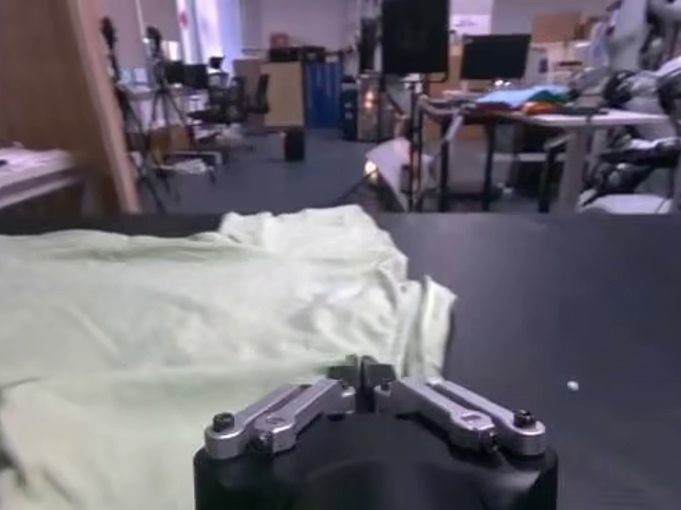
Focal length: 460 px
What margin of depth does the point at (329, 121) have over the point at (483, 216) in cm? Around 700.3 centimeters.
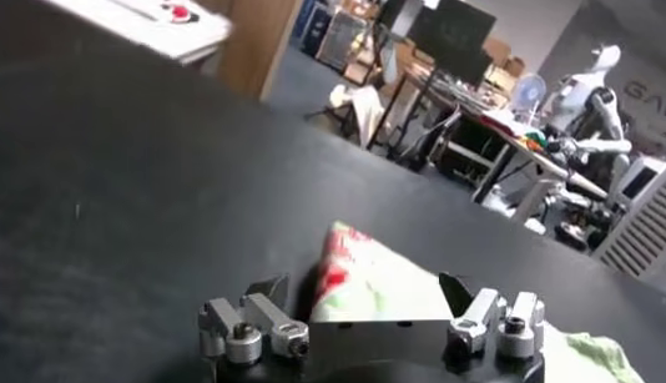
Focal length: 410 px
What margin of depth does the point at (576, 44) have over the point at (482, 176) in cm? Around 265.6 centimeters.
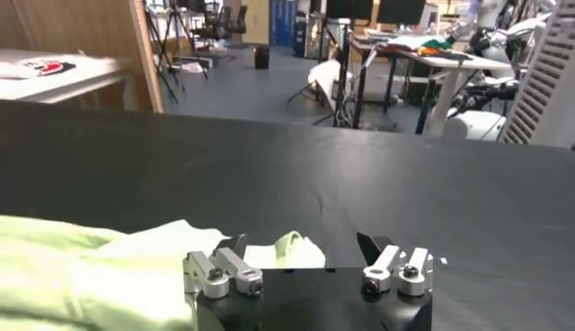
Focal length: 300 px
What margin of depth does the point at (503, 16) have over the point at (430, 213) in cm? Around 181.1 centimeters.
